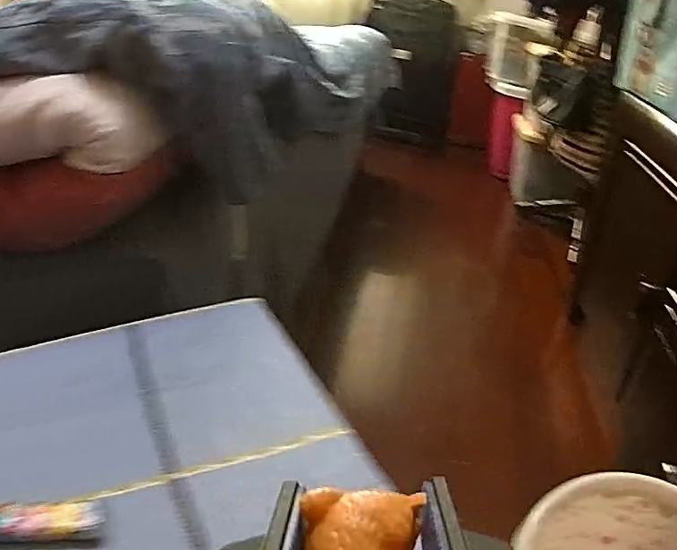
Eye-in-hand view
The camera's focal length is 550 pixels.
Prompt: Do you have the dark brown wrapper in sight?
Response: Nope.

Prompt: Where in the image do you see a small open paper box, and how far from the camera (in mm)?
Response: Not in the image.

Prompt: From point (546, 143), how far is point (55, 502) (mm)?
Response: 1924

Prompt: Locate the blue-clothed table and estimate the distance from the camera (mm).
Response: (8, 444), 289 mm

